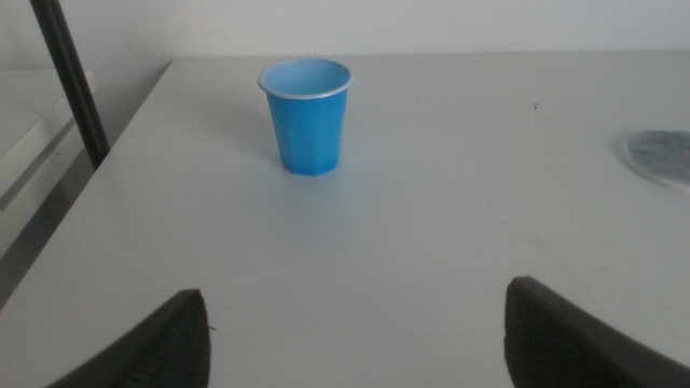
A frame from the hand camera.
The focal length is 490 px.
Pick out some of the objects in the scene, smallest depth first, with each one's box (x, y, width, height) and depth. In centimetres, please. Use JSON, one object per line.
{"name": "blue plastic cup", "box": [259, 58, 95, 118], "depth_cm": 36.0}
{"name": "black metal pole", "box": [31, 0, 79, 168], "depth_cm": 37.1}

